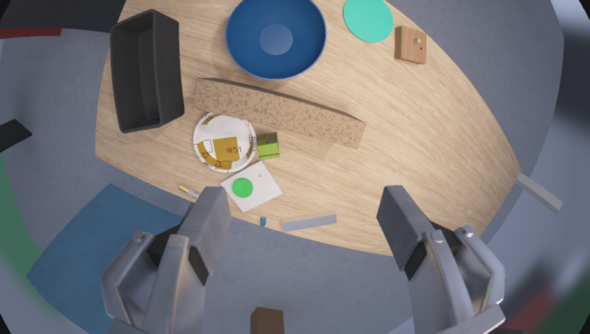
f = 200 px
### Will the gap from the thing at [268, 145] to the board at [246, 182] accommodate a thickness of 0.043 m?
No

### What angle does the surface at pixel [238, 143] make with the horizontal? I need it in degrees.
0°

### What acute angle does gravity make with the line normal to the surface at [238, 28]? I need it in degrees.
56°

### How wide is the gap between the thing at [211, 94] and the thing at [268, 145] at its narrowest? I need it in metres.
0.025 m

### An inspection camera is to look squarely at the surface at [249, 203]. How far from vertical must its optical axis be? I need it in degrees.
0°

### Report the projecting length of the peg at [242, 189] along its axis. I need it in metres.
0.008 m

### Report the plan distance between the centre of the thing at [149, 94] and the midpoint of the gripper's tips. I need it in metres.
0.229 m

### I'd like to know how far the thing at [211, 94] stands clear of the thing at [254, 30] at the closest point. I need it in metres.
0.014 m

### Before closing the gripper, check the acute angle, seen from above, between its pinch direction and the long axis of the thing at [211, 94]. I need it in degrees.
17°

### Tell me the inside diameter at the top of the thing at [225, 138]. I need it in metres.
0.098 m

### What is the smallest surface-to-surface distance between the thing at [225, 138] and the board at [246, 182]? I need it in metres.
0.008 m

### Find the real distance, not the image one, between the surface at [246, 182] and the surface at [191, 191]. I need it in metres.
0.116 m

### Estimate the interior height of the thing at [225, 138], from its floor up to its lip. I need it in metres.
0.017 m

